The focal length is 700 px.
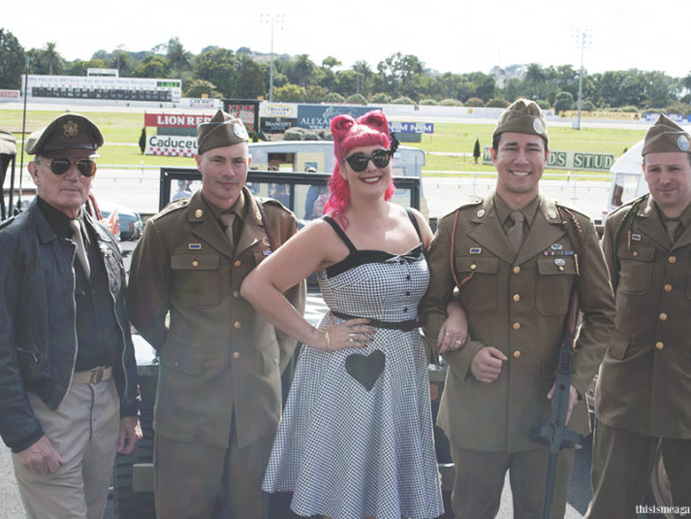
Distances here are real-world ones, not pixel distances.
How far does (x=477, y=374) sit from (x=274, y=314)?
2.79 feet

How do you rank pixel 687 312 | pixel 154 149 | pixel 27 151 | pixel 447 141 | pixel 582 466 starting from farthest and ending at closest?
pixel 447 141, pixel 154 149, pixel 582 466, pixel 687 312, pixel 27 151

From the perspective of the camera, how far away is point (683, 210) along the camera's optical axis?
133 inches

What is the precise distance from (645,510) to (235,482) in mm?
2158

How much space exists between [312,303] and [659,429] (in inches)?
88.1

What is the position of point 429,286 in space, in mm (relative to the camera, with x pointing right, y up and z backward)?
(351, -113, -2912)

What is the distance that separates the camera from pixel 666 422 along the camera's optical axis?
3.29 metres

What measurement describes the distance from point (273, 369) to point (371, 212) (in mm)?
839

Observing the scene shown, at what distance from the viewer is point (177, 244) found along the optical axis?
3.02 meters

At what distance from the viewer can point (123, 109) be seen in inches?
2863

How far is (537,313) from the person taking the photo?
2872 millimetres

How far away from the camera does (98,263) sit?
112 inches

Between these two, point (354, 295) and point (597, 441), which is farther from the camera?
point (597, 441)

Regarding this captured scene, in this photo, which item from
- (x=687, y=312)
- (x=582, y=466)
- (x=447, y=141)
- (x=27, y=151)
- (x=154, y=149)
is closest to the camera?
(x=27, y=151)

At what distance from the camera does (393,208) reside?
2.99 metres

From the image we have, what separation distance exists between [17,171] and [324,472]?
2751 centimetres

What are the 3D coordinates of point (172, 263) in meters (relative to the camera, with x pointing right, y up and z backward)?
(-0.73, -0.02, -2.99)

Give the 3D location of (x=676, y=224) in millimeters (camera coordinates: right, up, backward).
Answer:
(1607, 169, -3380)

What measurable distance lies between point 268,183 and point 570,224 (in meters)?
2.28

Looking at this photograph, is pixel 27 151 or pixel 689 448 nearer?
pixel 27 151

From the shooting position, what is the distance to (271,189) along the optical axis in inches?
185

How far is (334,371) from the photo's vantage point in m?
2.85

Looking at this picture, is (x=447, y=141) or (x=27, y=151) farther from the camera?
(x=447, y=141)
